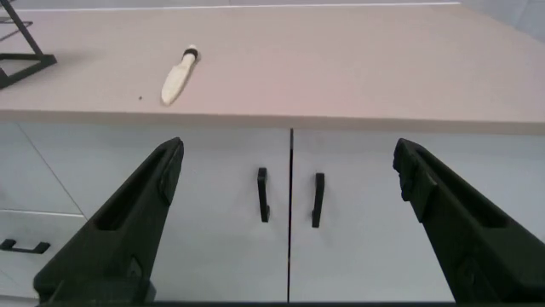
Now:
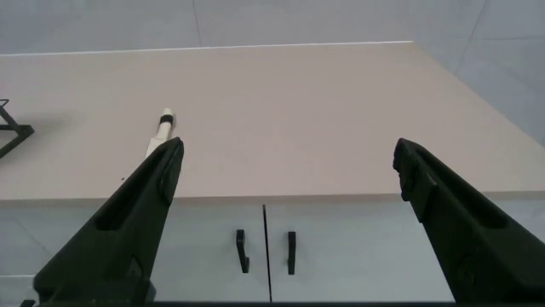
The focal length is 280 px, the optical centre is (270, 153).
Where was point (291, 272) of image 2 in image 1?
[315, 224]
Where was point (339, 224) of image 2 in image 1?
[374, 163]
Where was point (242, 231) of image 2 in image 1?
[264, 170]
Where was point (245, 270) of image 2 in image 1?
[265, 219]
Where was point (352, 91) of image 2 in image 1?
[390, 37]
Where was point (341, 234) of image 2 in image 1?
[375, 178]
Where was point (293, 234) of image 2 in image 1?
[321, 176]
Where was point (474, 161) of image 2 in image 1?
out of view
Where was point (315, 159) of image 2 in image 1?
[350, 88]
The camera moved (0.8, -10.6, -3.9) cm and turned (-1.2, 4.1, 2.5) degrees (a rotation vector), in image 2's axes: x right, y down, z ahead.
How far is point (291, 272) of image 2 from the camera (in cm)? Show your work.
Same point in image 1: (315, 224)
Lens distortion: small
With the camera's turn undone = (315, 224) rotated by (1.2, -4.1, -2.5) degrees = (297, 216)
Disparity in y = 216 − 272 = -56 px
Pixels from centre = 216 − 153 = 63 px
Depth = (focal length × move down − pixels from centre × move ahead) / disparity = (280 × (-10.6) − 63 × (-3.9)) / (-56) = (-2968 − (-245.7)) / (-56) = -2722.3 / (-56) = 48.6 cm
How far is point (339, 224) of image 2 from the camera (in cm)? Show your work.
Same point in image 1: (374, 163)
Lens distortion: small
With the camera's turn undone = (374, 163) rotated by (1.2, -4.1, -2.5) degrees = (352, 153)
Disparity in y = 153 − 224 = -71 px
Pixels from centre = 153 − 153 = 0 px
Depth = (focal length × move down − pixels from centre × move ahead) / disparity = (280 × (-10.6) − 0 × (-3.9)) / (-71) = (-2968 − 0) / (-71) = -2968 / (-71) = 41.8 cm
